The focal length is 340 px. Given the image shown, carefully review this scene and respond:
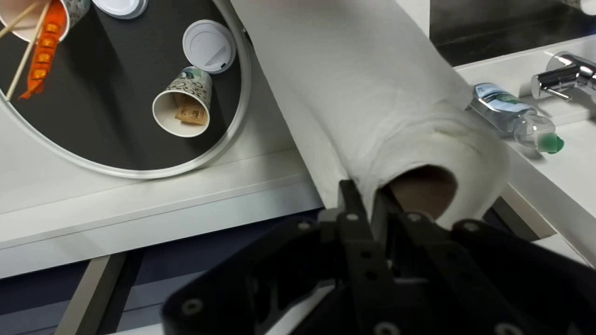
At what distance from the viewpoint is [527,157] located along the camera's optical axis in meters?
0.612

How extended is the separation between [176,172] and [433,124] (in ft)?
2.164

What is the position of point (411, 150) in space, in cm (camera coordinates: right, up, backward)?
(5.1, 0.8, -15.6)

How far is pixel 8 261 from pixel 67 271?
0.109m

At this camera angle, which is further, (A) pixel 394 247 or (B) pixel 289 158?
(B) pixel 289 158

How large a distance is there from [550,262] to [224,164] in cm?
69.2

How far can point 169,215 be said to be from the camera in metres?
0.703

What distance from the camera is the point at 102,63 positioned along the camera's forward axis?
0.593m

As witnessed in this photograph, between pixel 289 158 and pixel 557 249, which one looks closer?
pixel 557 249

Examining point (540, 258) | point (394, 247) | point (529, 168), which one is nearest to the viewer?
point (540, 258)

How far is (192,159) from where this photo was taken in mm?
721

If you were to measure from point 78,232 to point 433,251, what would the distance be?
779 millimetres

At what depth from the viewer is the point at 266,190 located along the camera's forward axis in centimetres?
69.7

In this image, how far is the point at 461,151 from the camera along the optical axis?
6.26 inches

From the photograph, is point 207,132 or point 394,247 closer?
point 394,247

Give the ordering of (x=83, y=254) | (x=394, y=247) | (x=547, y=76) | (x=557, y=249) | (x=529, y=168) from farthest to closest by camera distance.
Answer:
1. (x=83, y=254)
2. (x=547, y=76)
3. (x=529, y=168)
4. (x=557, y=249)
5. (x=394, y=247)

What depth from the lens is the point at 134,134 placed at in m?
0.673

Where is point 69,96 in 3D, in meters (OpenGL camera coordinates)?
(-0.419, 0.132, -0.622)

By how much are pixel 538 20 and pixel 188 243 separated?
35.41 inches

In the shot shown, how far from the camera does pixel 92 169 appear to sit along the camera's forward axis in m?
0.705

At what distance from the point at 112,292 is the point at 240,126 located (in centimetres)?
44.9

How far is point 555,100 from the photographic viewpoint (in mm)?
699

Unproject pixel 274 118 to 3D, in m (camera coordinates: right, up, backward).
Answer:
(-0.052, 0.103, -0.694)
